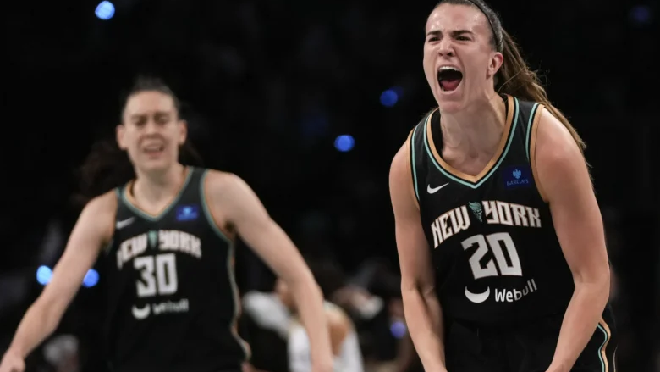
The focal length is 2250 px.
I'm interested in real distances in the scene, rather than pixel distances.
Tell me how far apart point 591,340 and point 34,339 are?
3.38 meters

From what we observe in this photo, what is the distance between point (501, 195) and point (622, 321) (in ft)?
41.6

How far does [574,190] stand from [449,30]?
64cm

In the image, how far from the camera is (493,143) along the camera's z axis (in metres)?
7.04

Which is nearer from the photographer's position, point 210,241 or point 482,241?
point 482,241

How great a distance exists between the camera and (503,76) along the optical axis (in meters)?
7.49

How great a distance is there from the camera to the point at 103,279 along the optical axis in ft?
63.3

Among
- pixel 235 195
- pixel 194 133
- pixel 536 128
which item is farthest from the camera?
pixel 194 133

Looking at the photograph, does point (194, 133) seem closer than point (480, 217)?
No

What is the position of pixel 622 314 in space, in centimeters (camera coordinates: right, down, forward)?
(251, 111, 1937)

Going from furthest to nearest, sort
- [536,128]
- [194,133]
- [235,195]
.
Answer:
[194,133]
[235,195]
[536,128]

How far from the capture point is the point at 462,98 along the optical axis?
6.82 metres

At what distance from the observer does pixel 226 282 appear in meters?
10.0

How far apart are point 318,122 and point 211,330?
418 inches

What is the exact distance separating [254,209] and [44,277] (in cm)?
687

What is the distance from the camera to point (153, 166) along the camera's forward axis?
10095 mm

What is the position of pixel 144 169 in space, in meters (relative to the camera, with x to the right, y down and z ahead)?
(-0.84, -0.08, 10.16)

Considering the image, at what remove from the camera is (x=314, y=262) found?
16.6m

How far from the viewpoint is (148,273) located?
9830 mm

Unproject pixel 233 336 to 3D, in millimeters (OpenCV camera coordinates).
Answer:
(-428, 666, 9962)

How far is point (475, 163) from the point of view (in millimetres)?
7085

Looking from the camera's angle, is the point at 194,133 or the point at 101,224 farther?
the point at 194,133

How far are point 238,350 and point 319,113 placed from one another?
34.5 feet
